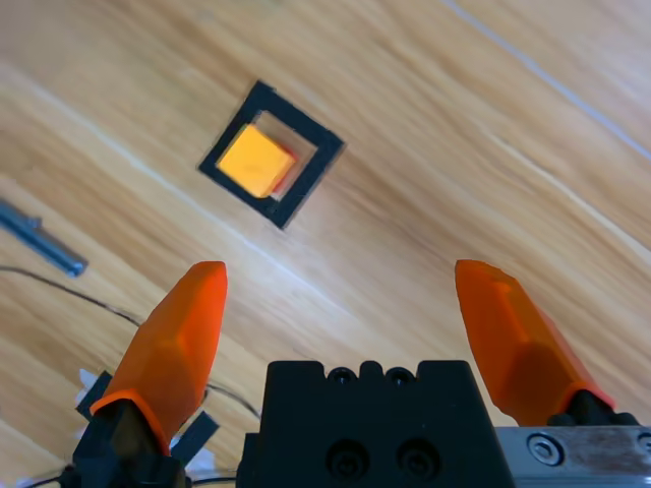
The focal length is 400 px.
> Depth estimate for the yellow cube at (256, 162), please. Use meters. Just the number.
0.302
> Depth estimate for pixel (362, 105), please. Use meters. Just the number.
0.370
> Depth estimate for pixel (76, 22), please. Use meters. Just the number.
0.371
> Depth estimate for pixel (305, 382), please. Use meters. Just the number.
0.078
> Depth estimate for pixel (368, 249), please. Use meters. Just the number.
0.385
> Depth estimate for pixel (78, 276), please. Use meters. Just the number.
0.399
